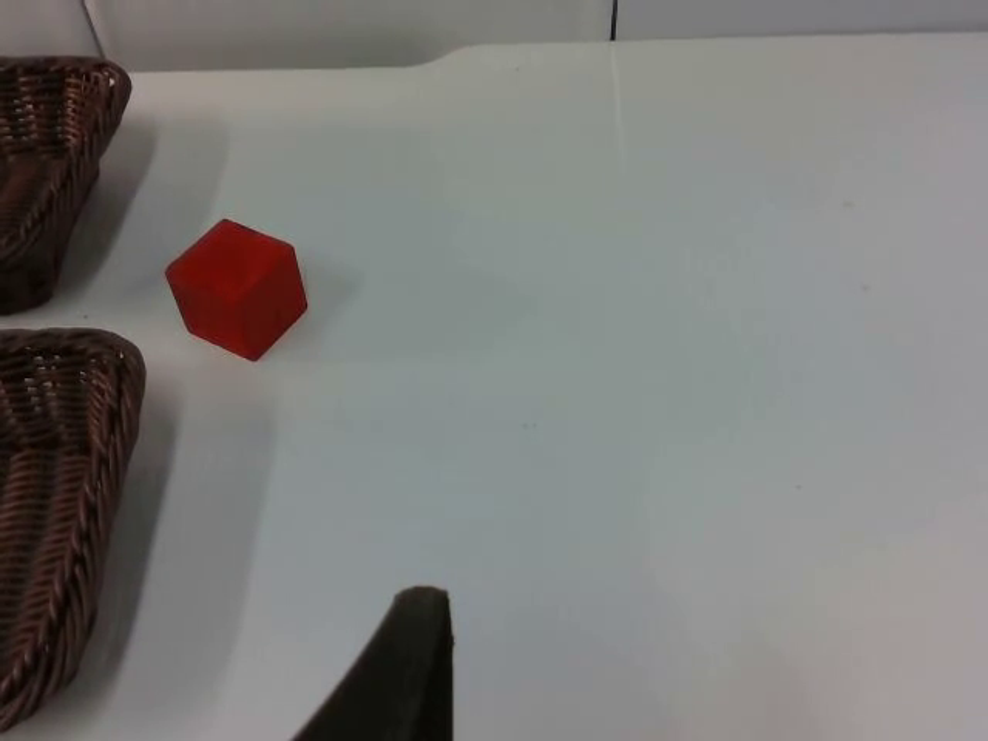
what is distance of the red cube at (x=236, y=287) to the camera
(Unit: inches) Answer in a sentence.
From the viewpoint of this photo, the red cube at (x=236, y=287) is 19.5in away.
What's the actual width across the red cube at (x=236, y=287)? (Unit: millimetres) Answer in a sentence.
The red cube at (x=236, y=287) has a width of 68mm.
